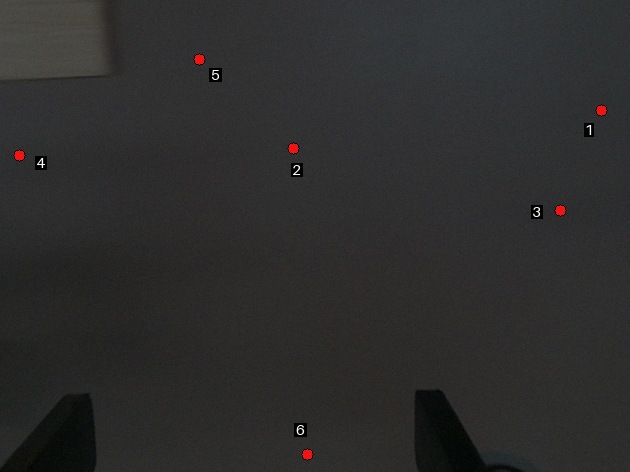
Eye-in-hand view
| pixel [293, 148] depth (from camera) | 52 centimetres. |
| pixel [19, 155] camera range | 50 centimetres. |
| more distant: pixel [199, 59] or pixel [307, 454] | Pixel [307, 454]. |
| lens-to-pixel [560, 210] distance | 56 centimetres. |
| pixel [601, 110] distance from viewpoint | 54 centimetres. |
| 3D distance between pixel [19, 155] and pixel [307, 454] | 43 centimetres. |
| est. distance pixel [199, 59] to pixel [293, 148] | 12 centimetres. |
